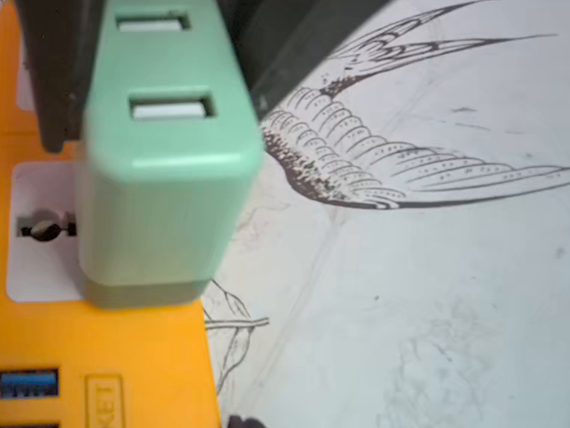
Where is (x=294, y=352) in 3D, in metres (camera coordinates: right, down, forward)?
(0.000, 0.032, 0.138)

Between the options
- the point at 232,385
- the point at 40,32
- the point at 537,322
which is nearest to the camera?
the point at 40,32

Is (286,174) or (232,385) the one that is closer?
(232,385)

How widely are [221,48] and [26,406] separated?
6.6 cm

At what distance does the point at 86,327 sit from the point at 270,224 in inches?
2.88

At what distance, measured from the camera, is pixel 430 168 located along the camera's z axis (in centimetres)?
17.6

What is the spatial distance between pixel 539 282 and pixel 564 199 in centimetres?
2.9

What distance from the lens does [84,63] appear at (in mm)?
61

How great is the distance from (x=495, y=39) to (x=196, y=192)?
0.17 m

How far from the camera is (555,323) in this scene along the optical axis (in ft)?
0.53

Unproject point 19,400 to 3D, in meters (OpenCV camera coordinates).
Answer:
(-0.045, 0.031, 0.081)

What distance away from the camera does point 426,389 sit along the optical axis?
0.14 m

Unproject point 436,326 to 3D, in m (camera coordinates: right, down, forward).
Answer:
(0.034, 0.026, 0.151)

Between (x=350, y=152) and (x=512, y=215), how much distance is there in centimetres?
4.4

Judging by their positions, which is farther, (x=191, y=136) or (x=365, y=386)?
(x=365, y=386)

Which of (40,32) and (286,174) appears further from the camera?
(286,174)

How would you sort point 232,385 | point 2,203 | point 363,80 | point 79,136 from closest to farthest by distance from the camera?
1. point 79,136
2. point 2,203
3. point 232,385
4. point 363,80

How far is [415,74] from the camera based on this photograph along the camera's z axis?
19.5 centimetres

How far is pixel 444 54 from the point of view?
20.2 centimetres

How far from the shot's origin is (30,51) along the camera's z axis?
0.188ft

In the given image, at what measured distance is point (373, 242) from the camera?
0.16 m

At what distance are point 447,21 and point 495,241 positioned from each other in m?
0.08

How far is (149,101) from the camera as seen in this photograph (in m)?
0.07
